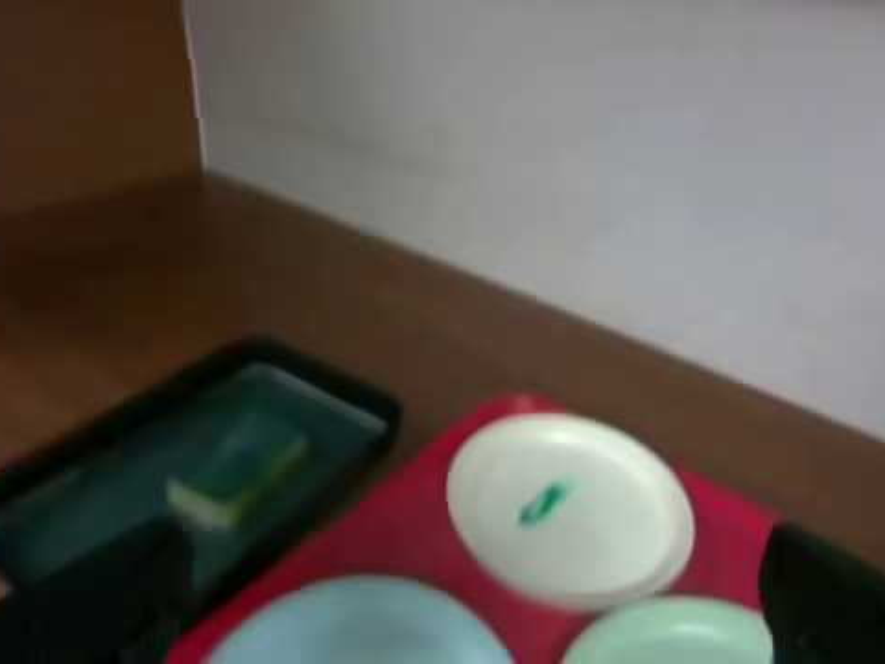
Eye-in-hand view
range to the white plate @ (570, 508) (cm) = 47
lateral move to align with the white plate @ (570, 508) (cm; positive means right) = 8
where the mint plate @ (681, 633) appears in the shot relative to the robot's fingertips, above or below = below
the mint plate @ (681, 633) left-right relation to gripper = right
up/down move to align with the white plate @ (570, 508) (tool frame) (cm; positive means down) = 25
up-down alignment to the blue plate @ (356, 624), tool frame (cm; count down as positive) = 25
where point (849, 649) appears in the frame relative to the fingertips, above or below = below
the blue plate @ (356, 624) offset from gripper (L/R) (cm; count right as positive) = -7
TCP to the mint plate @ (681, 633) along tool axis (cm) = 19
